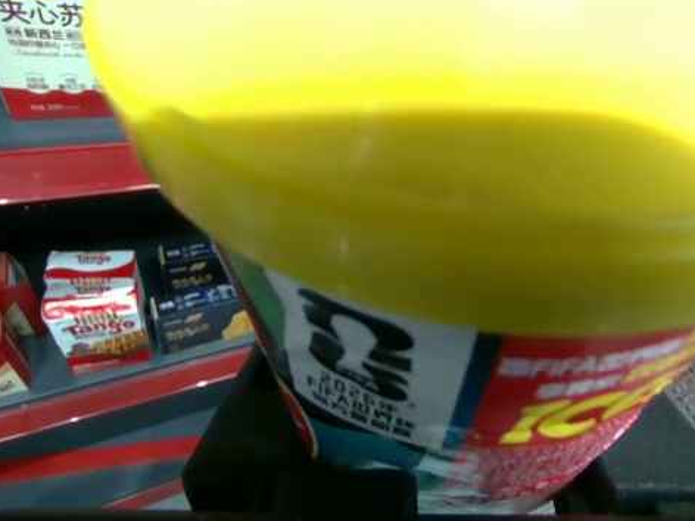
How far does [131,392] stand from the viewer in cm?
76.2

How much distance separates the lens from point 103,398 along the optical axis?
74.9 cm

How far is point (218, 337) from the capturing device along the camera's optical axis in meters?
0.82

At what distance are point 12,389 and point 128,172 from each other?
0.44 m

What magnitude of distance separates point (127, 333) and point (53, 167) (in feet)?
1.17

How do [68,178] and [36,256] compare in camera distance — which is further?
[36,256]

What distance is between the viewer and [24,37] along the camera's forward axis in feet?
1.15

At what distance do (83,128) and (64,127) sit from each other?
0.01 m

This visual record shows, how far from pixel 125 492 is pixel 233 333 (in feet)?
1.51

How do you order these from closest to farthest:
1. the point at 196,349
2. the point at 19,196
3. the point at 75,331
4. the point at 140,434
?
the point at 19,196 → the point at 75,331 → the point at 196,349 → the point at 140,434

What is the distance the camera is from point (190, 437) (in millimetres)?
1087

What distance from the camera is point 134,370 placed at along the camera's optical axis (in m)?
0.76

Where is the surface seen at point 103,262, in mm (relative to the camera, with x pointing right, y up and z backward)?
(-327, -3, -682)

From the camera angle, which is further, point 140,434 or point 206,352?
point 140,434

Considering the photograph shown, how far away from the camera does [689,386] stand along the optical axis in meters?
0.53

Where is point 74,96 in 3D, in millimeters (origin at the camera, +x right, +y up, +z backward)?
(-211, 128, -394)

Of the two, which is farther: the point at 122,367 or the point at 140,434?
the point at 140,434

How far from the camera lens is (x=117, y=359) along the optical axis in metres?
0.74

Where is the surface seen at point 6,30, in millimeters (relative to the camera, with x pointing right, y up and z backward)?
(-228, 155, -344)

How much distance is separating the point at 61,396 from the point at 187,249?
0.27 metres

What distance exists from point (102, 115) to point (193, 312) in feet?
1.23

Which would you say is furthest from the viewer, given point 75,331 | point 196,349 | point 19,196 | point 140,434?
point 140,434

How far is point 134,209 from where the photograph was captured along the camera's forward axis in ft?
2.68
